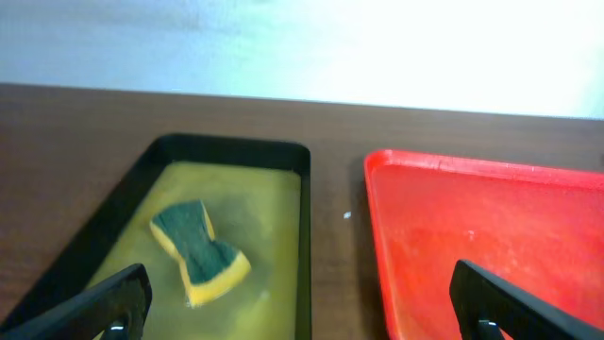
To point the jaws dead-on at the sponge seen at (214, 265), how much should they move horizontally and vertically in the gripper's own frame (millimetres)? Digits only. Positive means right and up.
-68, -100
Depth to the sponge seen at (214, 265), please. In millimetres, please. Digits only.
240
